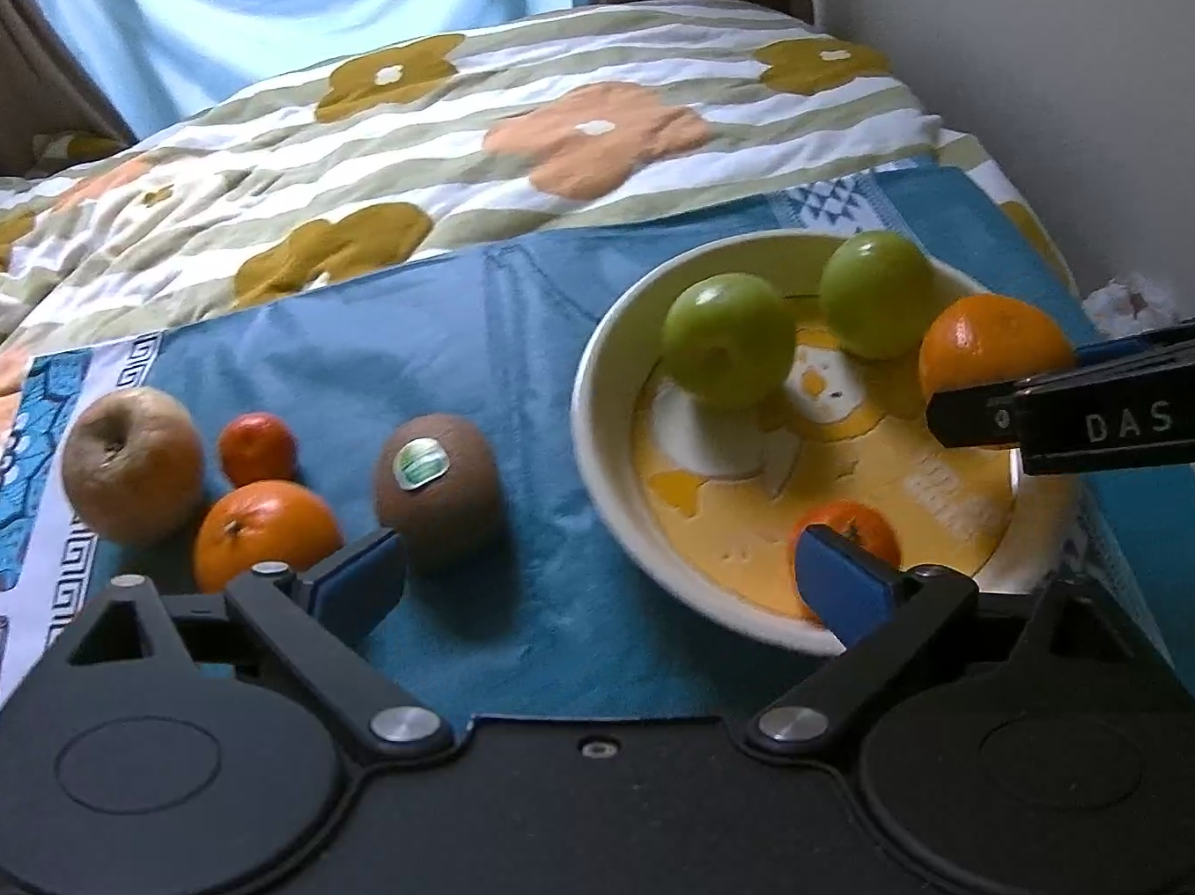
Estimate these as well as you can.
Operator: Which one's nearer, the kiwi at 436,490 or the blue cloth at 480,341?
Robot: Going with the kiwi.
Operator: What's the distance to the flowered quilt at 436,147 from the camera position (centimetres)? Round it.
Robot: Depth: 83 centimetres.
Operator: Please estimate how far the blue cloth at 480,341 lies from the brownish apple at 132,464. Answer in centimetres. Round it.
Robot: 17 centimetres or so.
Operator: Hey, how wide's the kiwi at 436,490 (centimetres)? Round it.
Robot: That'd be about 5 centimetres.
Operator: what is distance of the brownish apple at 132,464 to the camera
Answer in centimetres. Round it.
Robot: Roughly 22 centimetres from the viewpoint.
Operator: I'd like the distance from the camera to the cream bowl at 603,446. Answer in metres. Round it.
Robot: The depth is 0.24 metres.
